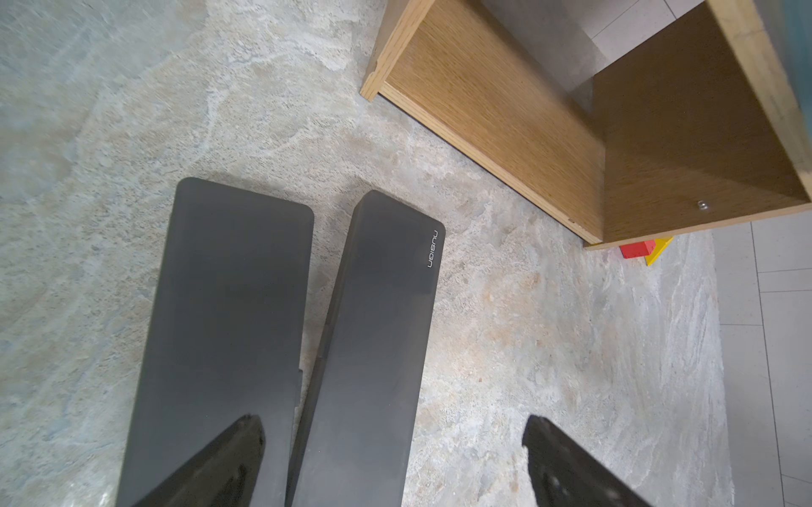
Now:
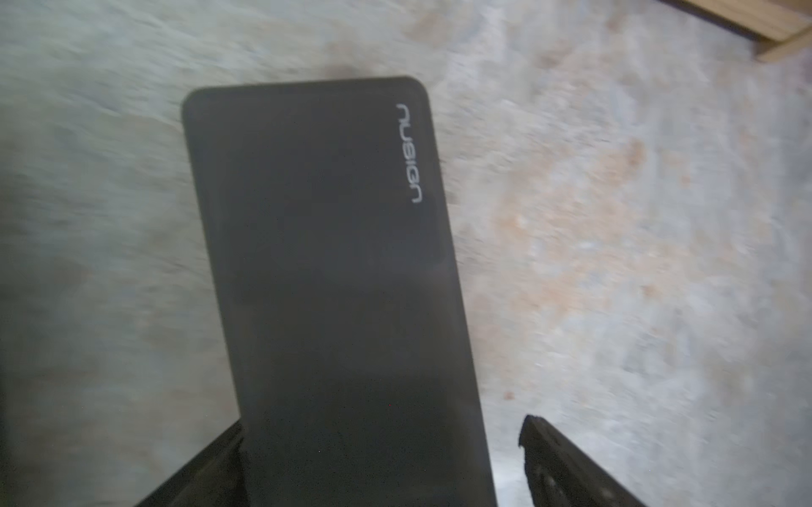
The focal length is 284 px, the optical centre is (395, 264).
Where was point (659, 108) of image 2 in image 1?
[547, 260]
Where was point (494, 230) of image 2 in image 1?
[480, 299]
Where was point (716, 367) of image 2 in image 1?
[566, 388]
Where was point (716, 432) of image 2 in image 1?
[565, 423]
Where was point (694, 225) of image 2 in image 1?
[558, 316]
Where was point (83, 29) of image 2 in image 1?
[349, 184]
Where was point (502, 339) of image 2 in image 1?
[479, 351]
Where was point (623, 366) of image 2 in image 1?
[527, 377]
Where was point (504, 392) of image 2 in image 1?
[478, 377]
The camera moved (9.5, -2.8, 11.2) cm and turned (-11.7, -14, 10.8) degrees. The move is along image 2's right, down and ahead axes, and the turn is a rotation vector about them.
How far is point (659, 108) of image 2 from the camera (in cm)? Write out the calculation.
Match in image 1: (547, 260)
Lens distortion: small, but non-square pixels can throw off triangulation
Depth by eye ≈ 14.0 cm
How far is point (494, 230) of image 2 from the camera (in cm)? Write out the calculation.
Match in image 1: (480, 299)
Lens distortion: small
Corrected for the turn = (480, 299) rotated by (11.7, 14, -10.8) degrees = (564, 216)
Disparity in x = 564 − 494 = 70 px
Pixels from centre = 564 − 395 = 169 px
Depth = (focal length × move right − pixels from centre × move ahead) / disparity = (284 × 9.5 − 169 × 11.2) / 70 = (2698 − 1892.8) / 70 = 805.2 / 70 = 11.5 cm
